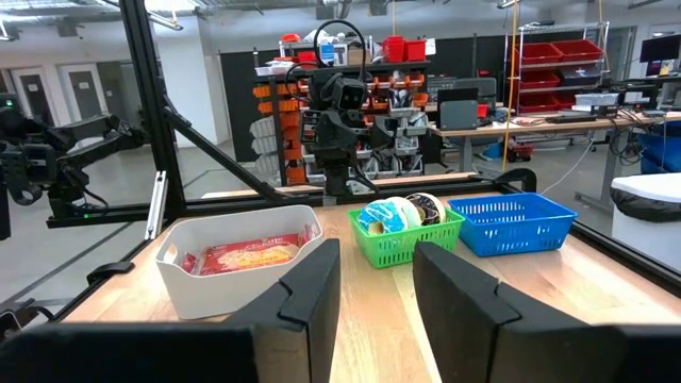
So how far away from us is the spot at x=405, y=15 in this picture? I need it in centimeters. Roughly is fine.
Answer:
427 centimeters
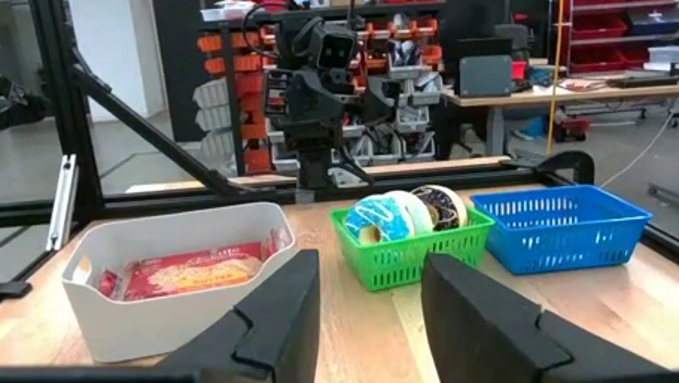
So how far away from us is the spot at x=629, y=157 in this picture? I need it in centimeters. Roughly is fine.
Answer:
359 centimeters
